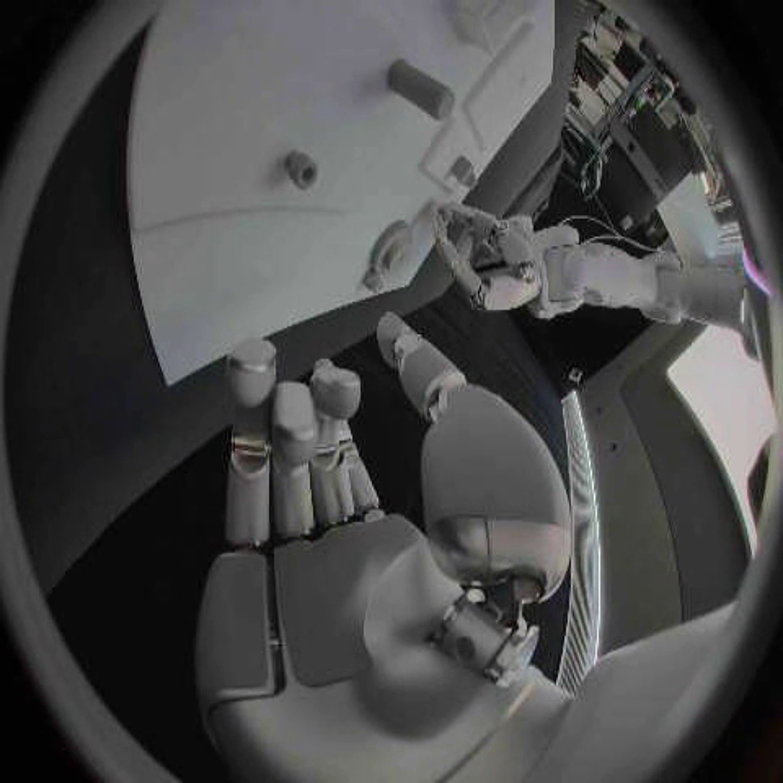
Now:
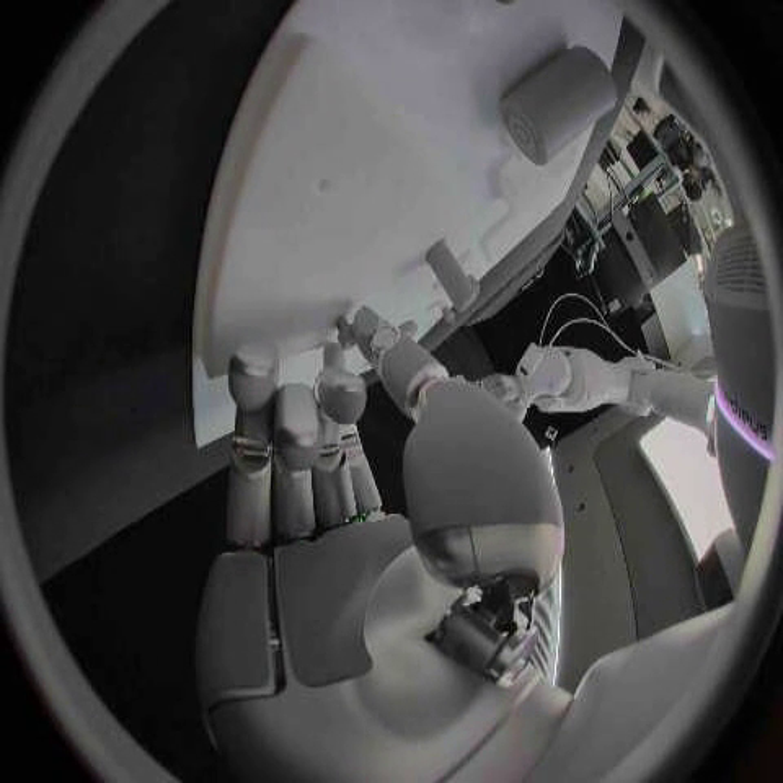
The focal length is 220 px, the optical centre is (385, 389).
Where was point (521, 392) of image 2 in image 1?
[542, 300]
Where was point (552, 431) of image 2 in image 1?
[576, 373]
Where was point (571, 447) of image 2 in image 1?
[598, 387]
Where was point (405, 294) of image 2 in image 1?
[384, 169]
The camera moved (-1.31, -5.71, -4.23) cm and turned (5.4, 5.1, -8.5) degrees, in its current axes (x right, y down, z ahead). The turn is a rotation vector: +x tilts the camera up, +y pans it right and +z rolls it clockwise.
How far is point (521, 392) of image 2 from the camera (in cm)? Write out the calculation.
Match in image 1: (542, 300)
Lens distortion: too large to triangulate
Depth by eye ≈ 38.2 cm
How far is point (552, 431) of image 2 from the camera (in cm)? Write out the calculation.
Match in image 1: (576, 373)
Lens distortion: too large to triangulate
Depth by eye ≈ 274.9 cm
